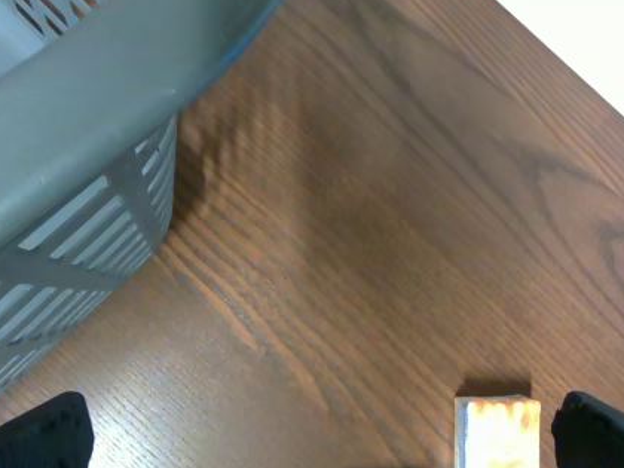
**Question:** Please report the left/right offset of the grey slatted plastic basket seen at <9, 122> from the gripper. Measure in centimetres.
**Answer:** Left 5.1 centimetres

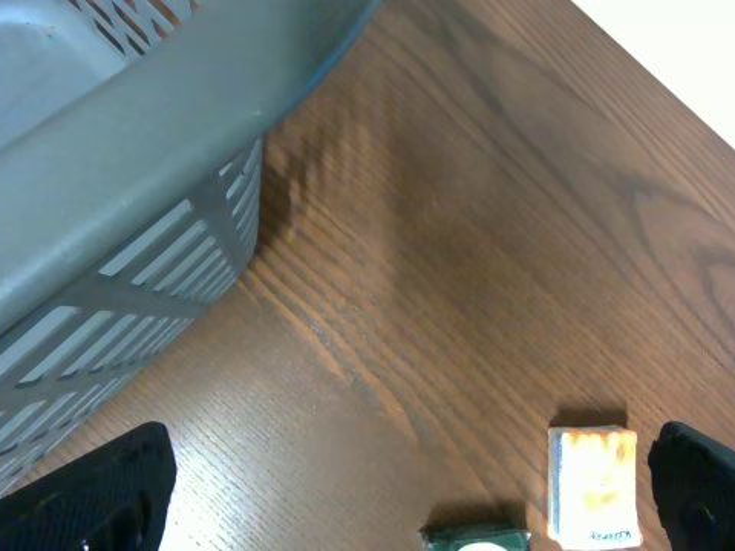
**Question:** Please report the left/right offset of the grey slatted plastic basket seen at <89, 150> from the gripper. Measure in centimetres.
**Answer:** Left 5.1 centimetres

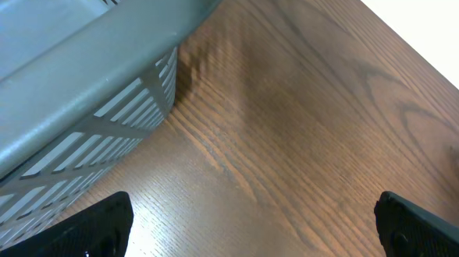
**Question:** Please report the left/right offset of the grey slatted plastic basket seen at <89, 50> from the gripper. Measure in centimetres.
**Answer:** Left 5.1 centimetres

